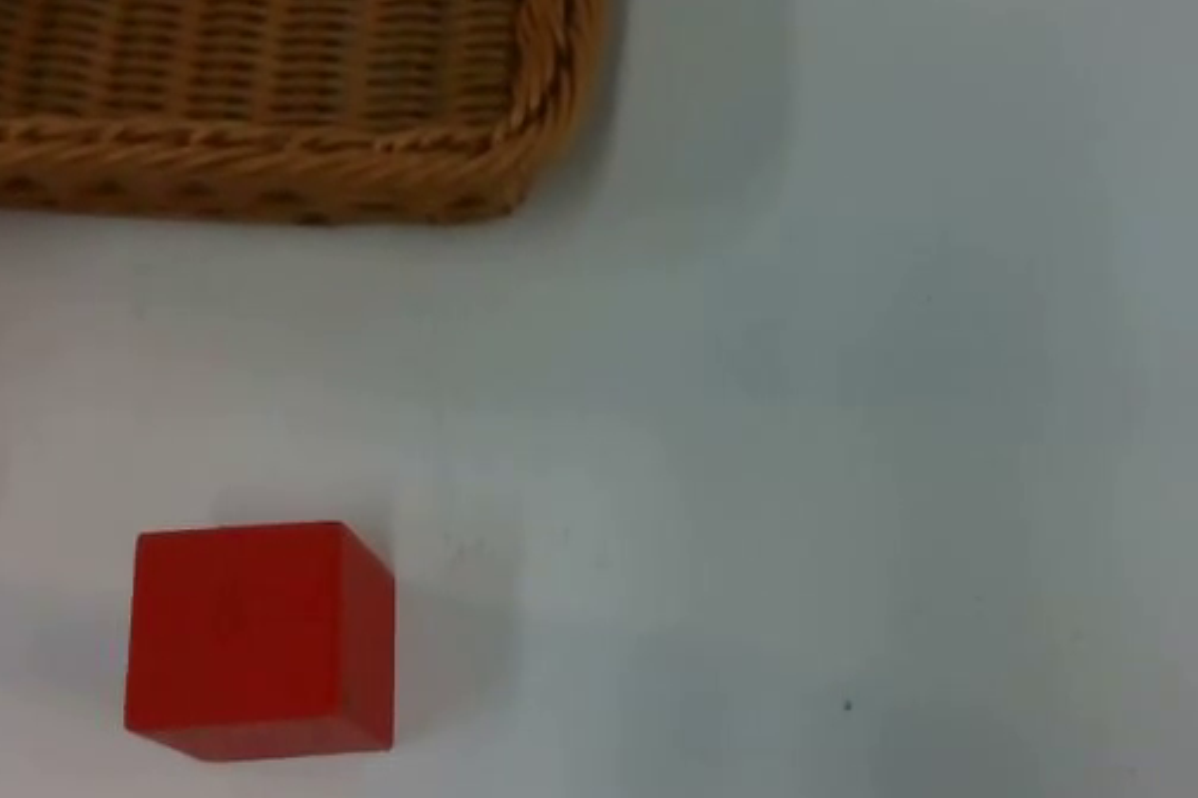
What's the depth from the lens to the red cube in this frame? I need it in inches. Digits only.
13.4

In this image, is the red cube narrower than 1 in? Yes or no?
No.

